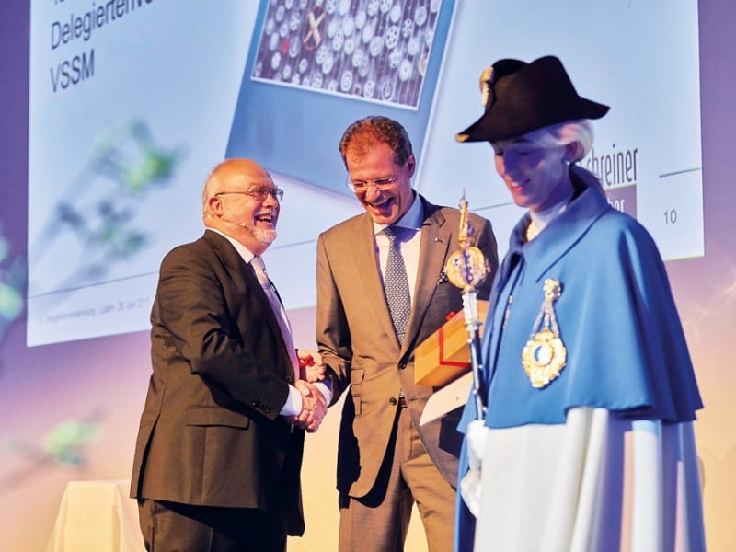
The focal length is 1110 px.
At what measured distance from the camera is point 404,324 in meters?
3.08

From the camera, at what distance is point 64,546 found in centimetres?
489

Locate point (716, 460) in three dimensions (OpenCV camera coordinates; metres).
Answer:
(1.04, 0.55, 3.31)

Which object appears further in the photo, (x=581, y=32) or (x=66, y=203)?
(x=66, y=203)

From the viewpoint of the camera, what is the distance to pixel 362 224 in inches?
127

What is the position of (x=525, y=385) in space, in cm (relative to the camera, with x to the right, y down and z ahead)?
(29, 20, 206)

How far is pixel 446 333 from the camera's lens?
8.44ft

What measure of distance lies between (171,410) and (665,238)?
1573 mm

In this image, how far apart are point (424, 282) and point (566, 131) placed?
3.28 ft

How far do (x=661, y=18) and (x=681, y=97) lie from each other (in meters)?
0.26

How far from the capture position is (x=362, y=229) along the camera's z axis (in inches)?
127

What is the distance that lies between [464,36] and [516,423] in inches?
91.2

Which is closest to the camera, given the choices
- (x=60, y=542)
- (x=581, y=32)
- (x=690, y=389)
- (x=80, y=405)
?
(x=690, y=389)

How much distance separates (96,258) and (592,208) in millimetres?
4071

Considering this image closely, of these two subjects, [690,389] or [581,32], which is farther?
[581,32]

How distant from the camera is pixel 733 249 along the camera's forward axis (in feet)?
10.8

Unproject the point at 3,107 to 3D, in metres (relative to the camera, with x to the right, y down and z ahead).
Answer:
(-2.13, -0.98, 6.47)

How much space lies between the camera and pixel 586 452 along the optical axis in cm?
196

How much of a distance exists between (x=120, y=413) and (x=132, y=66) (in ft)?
5.79

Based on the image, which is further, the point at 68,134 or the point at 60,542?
the point at 68,134

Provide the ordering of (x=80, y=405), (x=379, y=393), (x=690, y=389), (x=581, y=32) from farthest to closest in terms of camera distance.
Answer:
(x=80, y=405), (x=581, y=32), (x=379, y=393), (x=690, y=389)

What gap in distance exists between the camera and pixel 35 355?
6174 millimetres

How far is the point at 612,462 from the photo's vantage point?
1.94 metres
